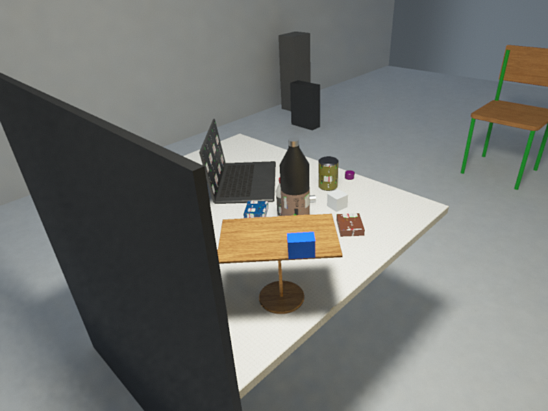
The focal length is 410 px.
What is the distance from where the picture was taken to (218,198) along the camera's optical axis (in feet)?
4.898

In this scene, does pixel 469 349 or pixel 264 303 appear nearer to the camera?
pixel 264 303

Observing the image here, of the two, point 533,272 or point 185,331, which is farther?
point 533,272

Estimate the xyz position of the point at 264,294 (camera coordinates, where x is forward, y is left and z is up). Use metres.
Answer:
(1.069, 0.024, -0.229)

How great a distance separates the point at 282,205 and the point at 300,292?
29.0 centimetres

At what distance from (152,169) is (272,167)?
3.496 ft

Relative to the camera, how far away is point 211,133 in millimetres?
1554

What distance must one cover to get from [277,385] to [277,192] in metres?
0.839

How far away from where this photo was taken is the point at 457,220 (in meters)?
2.590

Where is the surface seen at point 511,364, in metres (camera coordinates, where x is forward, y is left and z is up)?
(1.692, -0.971, -0.651)

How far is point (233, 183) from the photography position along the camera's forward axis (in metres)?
1.588

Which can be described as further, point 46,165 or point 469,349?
point 469,349

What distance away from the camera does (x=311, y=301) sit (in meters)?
1.051

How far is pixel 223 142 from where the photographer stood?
77.58 inches

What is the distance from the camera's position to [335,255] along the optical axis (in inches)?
35.11

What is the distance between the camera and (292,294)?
1.064 m

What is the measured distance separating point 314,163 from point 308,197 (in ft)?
1.724
